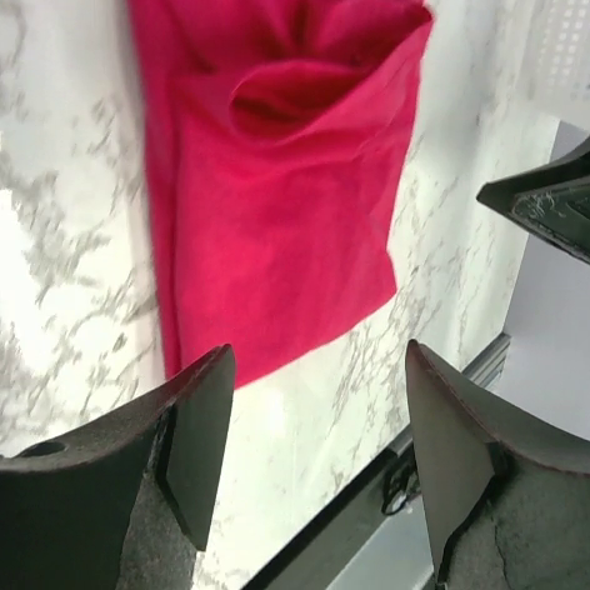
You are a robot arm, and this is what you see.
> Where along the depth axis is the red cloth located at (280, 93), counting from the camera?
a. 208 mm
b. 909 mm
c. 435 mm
a.
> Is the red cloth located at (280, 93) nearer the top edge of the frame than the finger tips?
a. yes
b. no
a.
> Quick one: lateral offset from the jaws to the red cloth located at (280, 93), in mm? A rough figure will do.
16 mm to the left
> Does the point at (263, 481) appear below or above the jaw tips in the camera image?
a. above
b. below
b.
